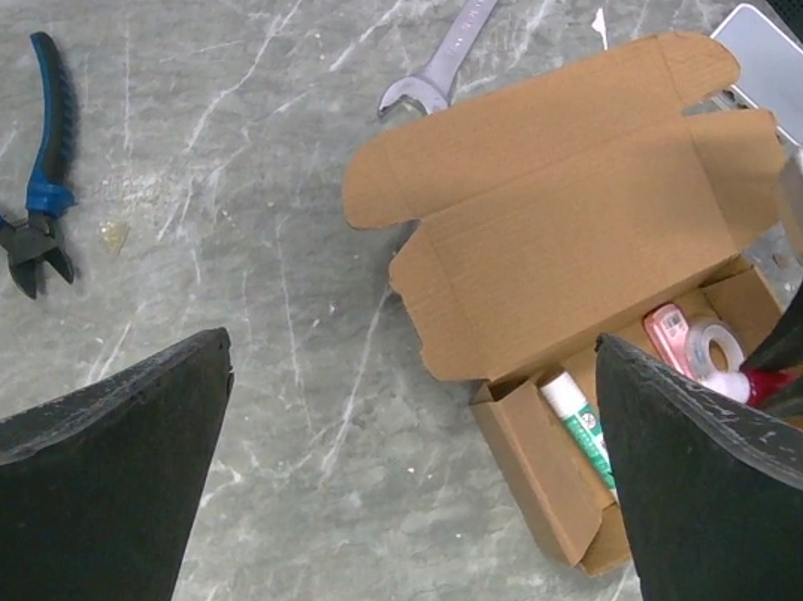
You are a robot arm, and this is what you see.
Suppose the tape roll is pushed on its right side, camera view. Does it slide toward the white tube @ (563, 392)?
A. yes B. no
A.

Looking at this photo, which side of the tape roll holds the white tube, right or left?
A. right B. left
B.

